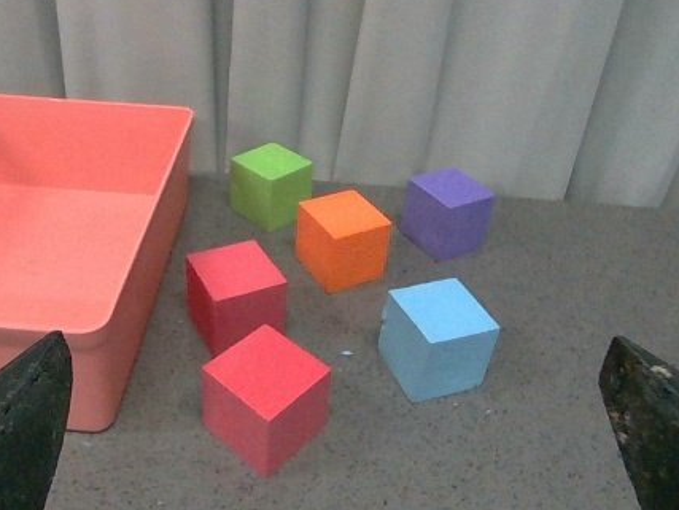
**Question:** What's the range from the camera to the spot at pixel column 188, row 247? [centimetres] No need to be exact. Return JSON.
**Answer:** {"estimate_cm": 60}

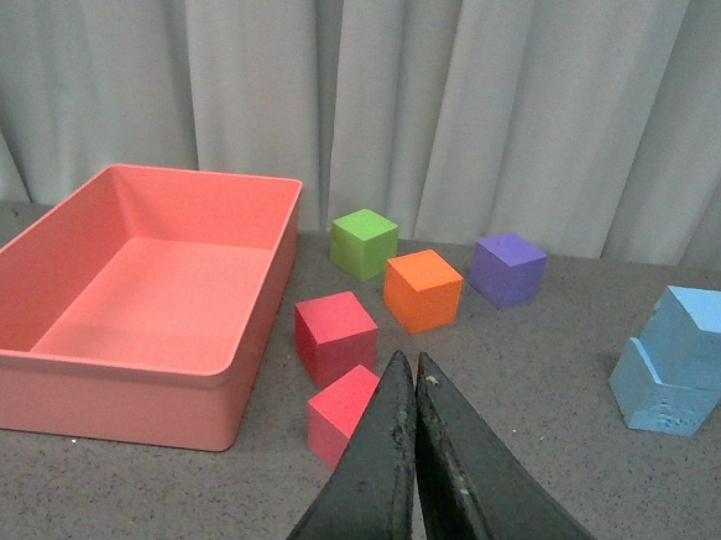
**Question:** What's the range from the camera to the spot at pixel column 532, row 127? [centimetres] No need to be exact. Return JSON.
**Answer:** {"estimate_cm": 61}

